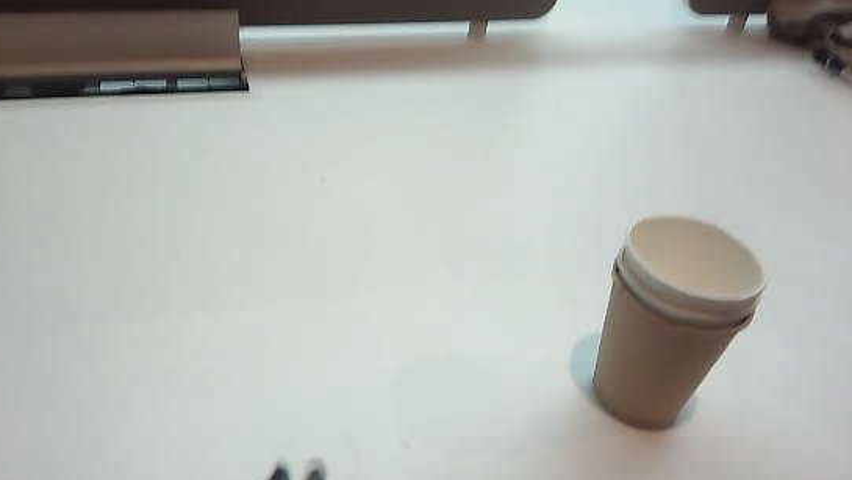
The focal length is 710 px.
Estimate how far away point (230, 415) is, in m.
0.420
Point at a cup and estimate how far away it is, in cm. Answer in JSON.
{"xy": [669, 313], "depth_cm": 37.4}
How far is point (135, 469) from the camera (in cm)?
38.6
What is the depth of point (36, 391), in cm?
42.5
